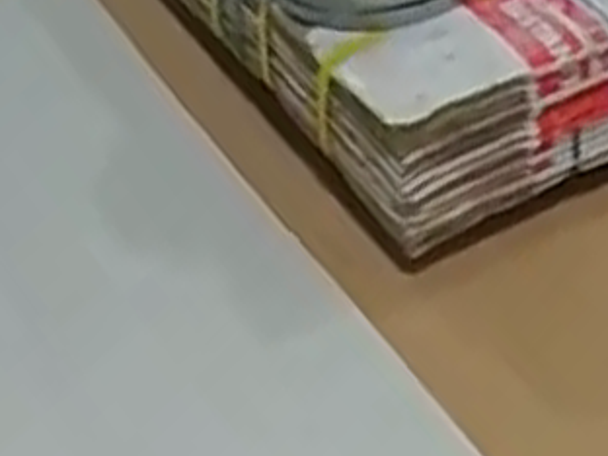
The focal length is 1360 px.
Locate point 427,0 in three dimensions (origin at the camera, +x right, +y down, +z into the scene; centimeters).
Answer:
(8.2, -15.0, 89.2)

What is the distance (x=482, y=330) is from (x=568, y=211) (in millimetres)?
105

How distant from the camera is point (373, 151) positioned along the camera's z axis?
0.870m

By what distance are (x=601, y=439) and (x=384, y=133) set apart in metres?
0.294

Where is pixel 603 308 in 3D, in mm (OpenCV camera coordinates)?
(214, 57, 977)

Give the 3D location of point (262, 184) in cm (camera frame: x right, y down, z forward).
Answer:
(-3.0, -3.1, 97.3)

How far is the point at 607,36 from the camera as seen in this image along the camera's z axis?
34.72 inches

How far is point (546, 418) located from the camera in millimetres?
985

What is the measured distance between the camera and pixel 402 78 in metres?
0.862

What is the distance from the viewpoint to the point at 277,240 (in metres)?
0.871

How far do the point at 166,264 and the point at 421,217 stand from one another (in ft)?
0.550

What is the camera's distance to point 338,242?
0.973 m

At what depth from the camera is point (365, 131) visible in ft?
2.865

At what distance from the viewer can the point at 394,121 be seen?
2.762 ft

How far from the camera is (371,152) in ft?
2.875

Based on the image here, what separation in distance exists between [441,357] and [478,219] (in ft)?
0.407
